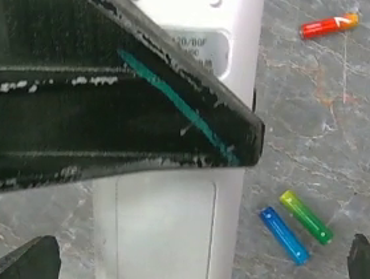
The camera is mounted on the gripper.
Input: Check which of pixel (60, 206) and the remote at pixel (166, 263) is farther from the camera.
Output: Pixel (60, 206), it's more distant.
Input: Quick one: depth of pixel (130, 206)?
Output: Around 148 millimeters.
Input: Tell me the distance between the camera and pixel (280, 233).
Output: It's about 331 millimeters away.
Input: What distance is there between pixel (130, 206) and the remote at pixel (166, 263)?
Output: Roughly 22 millimeters.
Input: how far is pixel (60, 206) from pixel (283, 123) in real life
Output: 166 millimeters
Input: Depth reading at pixel (126, 221)?
Output: It's about 151 millimeters away.
Input: Compare pixel (222, 272) with pixel (283, 123): which one is closer to the camera?
Output: Pixel (222, 272) is closest.
